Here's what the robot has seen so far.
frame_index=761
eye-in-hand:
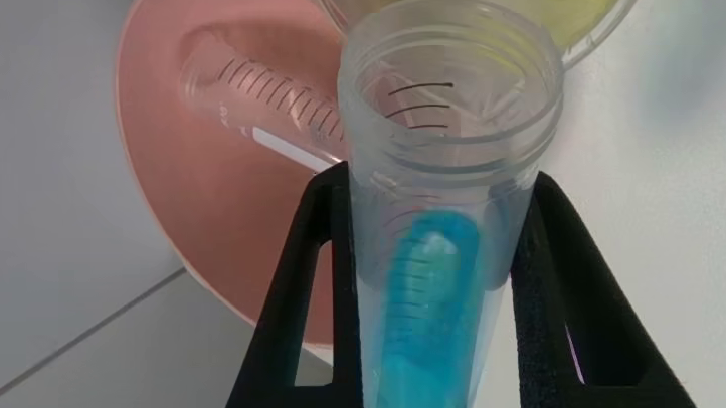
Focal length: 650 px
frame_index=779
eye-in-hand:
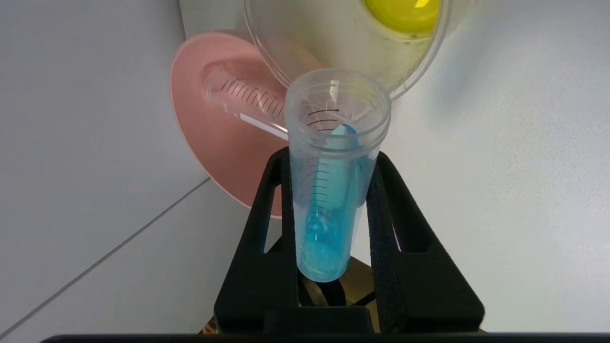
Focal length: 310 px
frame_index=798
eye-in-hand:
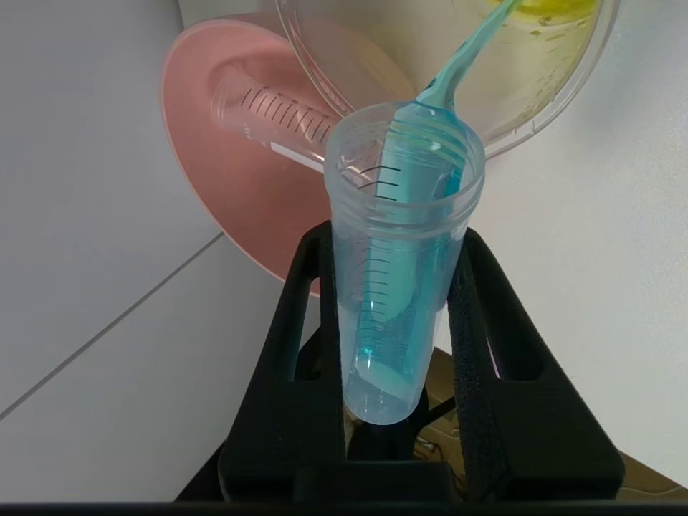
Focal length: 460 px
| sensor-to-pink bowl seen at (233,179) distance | 11.1 inches. |
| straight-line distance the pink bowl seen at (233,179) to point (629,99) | 8.2 inches. |
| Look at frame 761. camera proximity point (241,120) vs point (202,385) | Point (241,120). |
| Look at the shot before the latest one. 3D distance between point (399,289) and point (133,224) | 14.1 inches. |
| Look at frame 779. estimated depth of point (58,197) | 10.5 inches. |
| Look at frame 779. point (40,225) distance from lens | 10.4 inches. |
